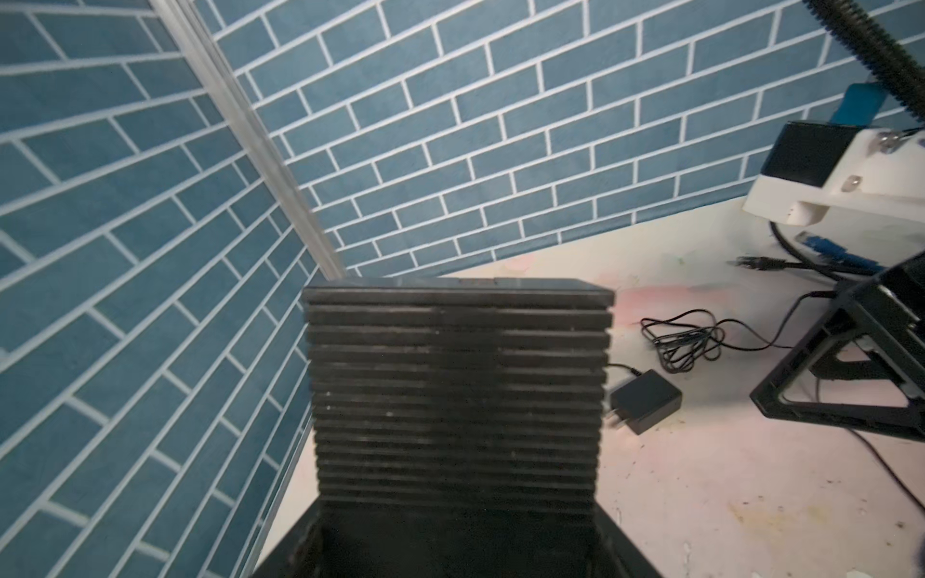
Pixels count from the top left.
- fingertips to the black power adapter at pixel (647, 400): 27.5 cm.
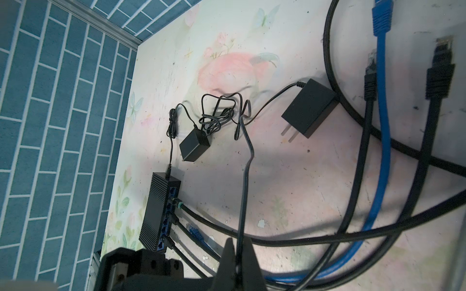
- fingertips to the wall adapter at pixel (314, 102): 15.1 cm.
